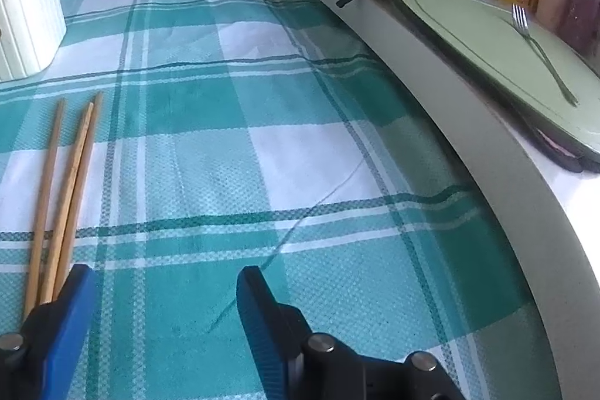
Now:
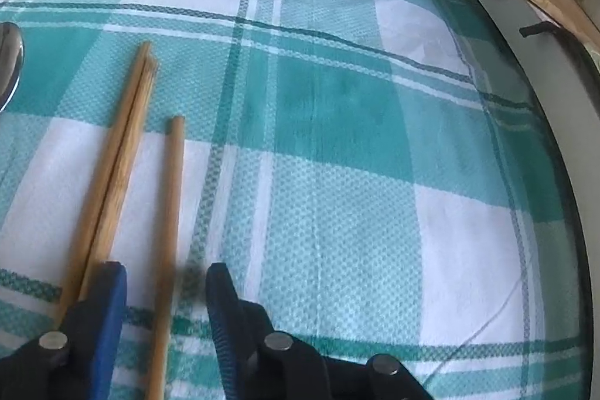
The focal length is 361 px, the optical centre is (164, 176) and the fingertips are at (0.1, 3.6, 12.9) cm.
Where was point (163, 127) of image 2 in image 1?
[77, 141]
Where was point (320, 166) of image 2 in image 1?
[177, 135]
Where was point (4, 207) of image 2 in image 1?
out of view
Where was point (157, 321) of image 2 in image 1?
[88, 231]
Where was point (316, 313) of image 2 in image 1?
[184, 204]
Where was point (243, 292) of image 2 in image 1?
[137, 204]
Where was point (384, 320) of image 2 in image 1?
[236, 201]
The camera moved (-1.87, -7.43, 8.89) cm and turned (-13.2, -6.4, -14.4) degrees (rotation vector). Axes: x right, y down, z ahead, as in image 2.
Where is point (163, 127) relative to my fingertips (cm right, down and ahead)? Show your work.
Match in image 1: (77, 141)
Lens distortion: small
Without the rotation = (77, 141) rotated by (13.2, 6.4, 14.4) degrees = (137, 39)
Shift in y = 39 - 127 = -88 px
Pixels from centre = 39 - 176 = -137 px
Depth = (focal length × move down - pixels from centre × move ahead) / shift = (361 × (-7.43) - (-137) × 8.89) / (-88) = (-2682.23 - (-1217.93)) / (-88) = -1464.3 / (-88) = 16.6 cm
Right of the camera = (x - centre x) × depth / focal length = (163 - 164) × 16.6 / 361 = 0.0 cm
Down from the camera = (y - centre y) × depth / focal length = (127 - 176) × 16.6 / 361 = -2.3 cm
Offset = (right, down, depth) - fingertips = (0.0, -2.3, 16.6) - (0.1, 3.6, 12.9) = (-0.1, -5.9, 3.7) cm
Would the fingertips close on that exact spot? no
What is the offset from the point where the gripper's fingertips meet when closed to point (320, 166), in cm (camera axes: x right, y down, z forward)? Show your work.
Match in image 1: (177, 135)
Lens distortion: small
Without the rotation = (177, 135) rotated by (13.2, 6.4, 14.4) degrees = (241, 57)
Shift in y = 57 - 166 = -109 px
Pixels from centre = 57 - 176 = -119 px
Depth = (focal length × move down - pixels from centre × move ahead) / shift = (361 × (-7.43) - (-119) × 8.89) / (-109) = (-2682.23 - (-1057.91)) / (-109) = -1624.32 / (-109) = 14.9 cm
Right of the camera ≈ 6.9 cm
Down from the camera ≈ -0.5 cm
Offset = (right, down, depth) - fingertips = (6.9, -0.5, 14.9) - (0.1, 3.6, 12.9) = (6.8, -4.1, 2.0) cm
Would the fingertips close on that exact spot? no
